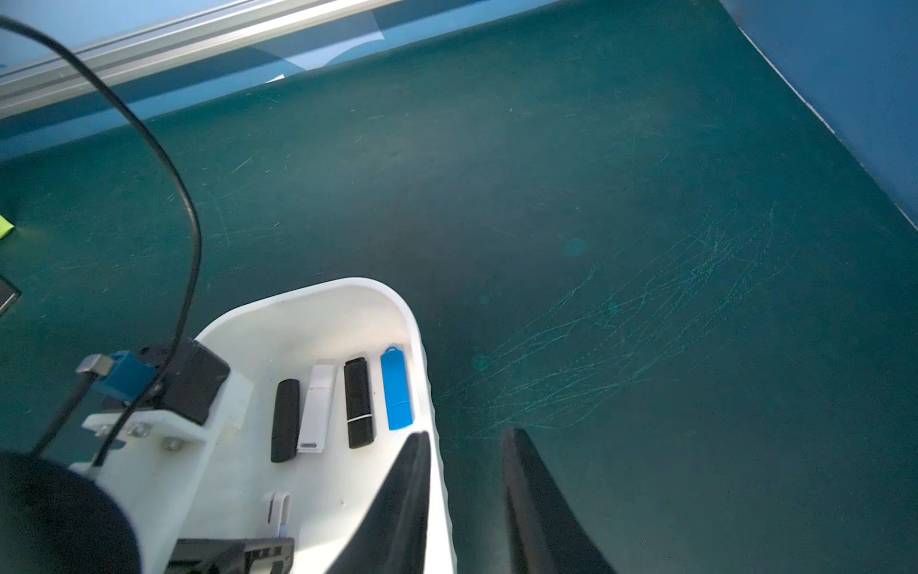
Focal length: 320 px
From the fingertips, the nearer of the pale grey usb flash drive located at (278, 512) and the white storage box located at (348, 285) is the white storage box.
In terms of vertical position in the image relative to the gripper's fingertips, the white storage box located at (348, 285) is further up.
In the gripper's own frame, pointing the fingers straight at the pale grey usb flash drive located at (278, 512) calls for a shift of 0.124 m left and 0.147 m down.
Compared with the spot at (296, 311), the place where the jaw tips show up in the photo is lower.
